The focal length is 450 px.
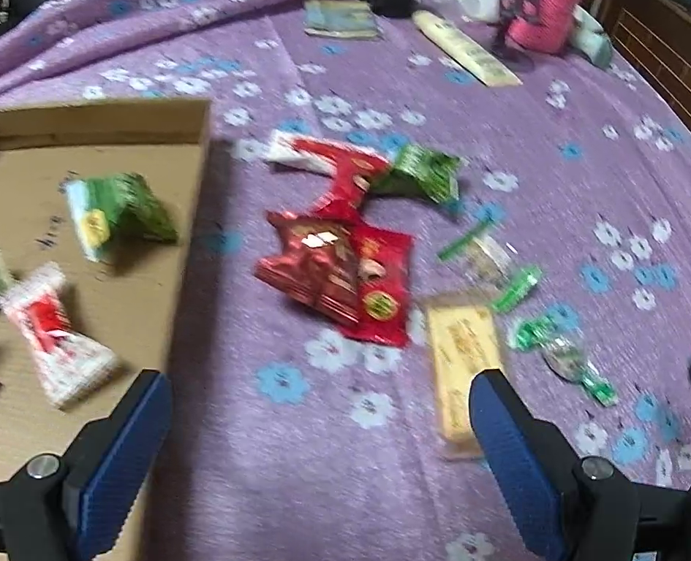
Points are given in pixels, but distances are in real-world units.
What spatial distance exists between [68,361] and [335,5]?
497 millimetres

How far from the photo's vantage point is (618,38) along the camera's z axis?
1.070 metres

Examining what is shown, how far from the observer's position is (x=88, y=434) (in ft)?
0.252

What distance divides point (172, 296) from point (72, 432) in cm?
7.9

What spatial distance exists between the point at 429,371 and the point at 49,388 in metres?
0.179

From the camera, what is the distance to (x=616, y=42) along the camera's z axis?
1090 mm

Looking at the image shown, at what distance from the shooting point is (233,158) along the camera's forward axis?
0.292 m

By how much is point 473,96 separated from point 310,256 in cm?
26.9

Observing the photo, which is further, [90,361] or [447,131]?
[447,131]

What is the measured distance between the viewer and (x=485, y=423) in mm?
102

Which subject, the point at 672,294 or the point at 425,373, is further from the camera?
the point at 672,294

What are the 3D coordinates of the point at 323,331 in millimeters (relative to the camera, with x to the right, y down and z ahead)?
(-11, 25, 222)

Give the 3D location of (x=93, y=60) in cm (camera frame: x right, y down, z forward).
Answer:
(-25.4, -22.2, 36.3)

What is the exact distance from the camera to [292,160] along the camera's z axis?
281mm

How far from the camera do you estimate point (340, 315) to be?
0.211 metres

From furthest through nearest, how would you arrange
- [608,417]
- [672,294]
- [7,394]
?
[672,294], [608,417], [7,394]

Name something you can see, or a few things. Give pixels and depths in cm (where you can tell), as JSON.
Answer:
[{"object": "green packet", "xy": [423, 172], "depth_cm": 26.4}, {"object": "yellow bar", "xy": [459, 362], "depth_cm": 20.6}, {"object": "shallow cardboard box", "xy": [180, 242]}]

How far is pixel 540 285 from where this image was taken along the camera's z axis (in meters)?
0.257
